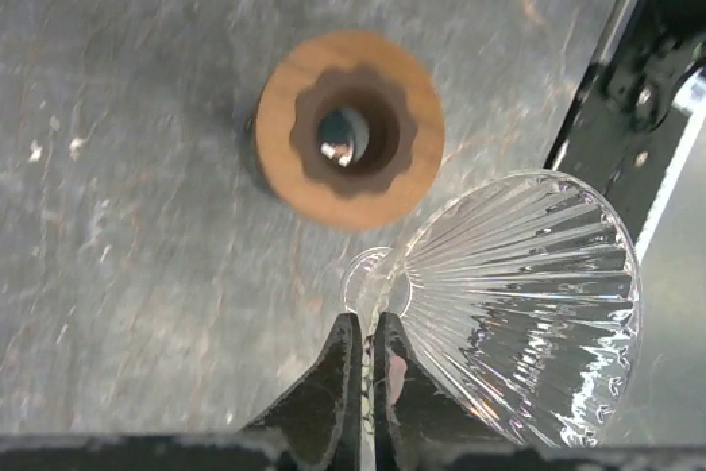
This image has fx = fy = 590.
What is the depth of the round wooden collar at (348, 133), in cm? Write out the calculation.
Actual span ≈ 9.8 cm
Endpoints: (307, 216), (393, 44)
Apparent span = √((393 - 307)² + (216 - 44)²) = 192 px
Depth = focal length · actual span / apparent span = 590 · 9.8 / 192 = 30.1 cm
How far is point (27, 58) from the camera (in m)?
0.367
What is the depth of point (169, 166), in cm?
40.3
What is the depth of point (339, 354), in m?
0.111
